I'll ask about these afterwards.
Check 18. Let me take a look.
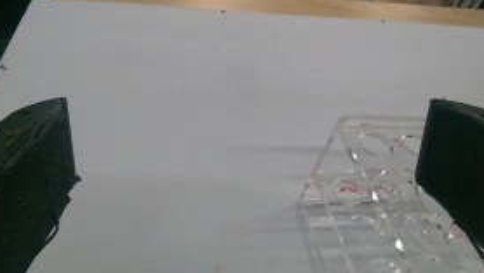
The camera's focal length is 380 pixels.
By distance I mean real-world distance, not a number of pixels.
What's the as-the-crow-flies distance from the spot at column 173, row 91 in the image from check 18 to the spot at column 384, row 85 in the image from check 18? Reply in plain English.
The spot at column 384, row 85 in the image from check 18 lies at a distance from the spot at column 173, row 91 in the image from check 18 of about 20.0 cm.
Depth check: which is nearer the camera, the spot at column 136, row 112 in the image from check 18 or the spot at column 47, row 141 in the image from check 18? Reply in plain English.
Of the spot at column 47, row 141 in the image from check 18 and the spot at column 136, row 112 in the image from check 18, the one nearer the lens is the spot at column 47, row 141 in the image from check 18.
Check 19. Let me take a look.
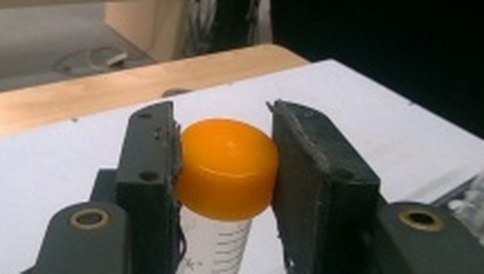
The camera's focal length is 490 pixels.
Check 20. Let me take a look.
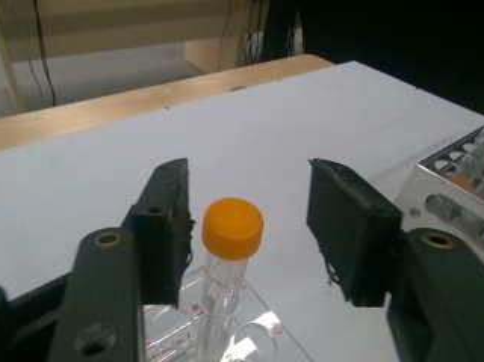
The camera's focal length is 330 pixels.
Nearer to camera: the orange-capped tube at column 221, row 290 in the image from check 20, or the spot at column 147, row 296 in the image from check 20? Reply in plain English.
Out of the orange-capped tube at column 221, row 290 in the image from check 20 and the spot at column 147, row 296 in the image from check 20, closest to the camera is the spot at column 147, row 296 in the image from check 20.
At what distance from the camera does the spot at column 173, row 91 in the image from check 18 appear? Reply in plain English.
Measured from the camera, the spot at column 173, row 91 in the image from check 18 is 30.2 cm away.
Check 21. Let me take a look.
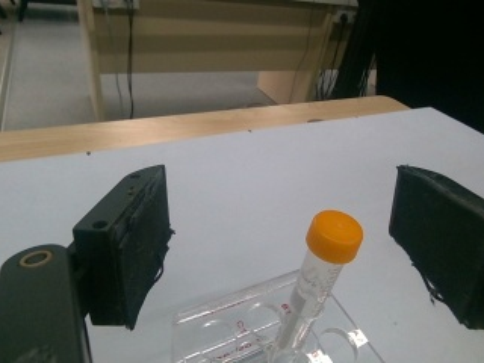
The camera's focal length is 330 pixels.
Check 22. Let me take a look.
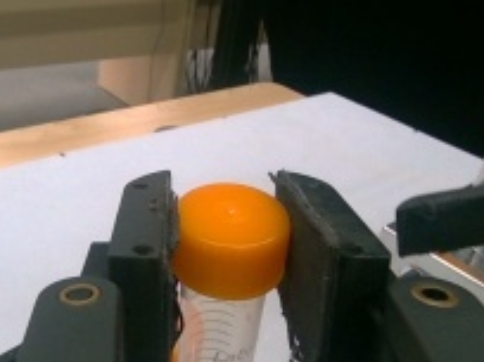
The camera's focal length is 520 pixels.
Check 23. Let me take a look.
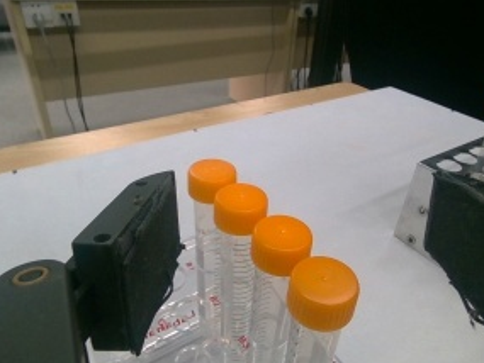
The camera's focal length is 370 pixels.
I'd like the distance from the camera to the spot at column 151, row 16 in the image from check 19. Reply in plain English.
The estimated depth of the spot at column 151, row 16 in the image from check 19 from the camera is 203.0 cm.
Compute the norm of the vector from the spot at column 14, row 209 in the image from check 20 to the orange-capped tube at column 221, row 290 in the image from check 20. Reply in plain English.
The distance of the spot at column 14, row 209 in the image from check 20 from the orange-capped tube at column 221, row 290 in the image from check 20 is about 21.8 cm.
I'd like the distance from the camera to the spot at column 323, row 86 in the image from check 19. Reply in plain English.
Seen from the camera, the spot at column 323, row 86 in the image from check 19 lies at a depth of 62.1 cm.
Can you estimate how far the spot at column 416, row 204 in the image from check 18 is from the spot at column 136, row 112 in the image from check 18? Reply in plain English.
The direct distance between the spot at column 136, row 112 in the image from check 18 and the spot at column 416, row 204 in the image from check 18 works out to 20.3 cm.
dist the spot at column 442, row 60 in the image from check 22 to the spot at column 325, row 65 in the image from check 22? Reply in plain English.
As the crow flies, the spot at column 442, row 60 in the image from check 22 to the spot at column 325, row 65 in the image from check 22 is 34.2 cm.
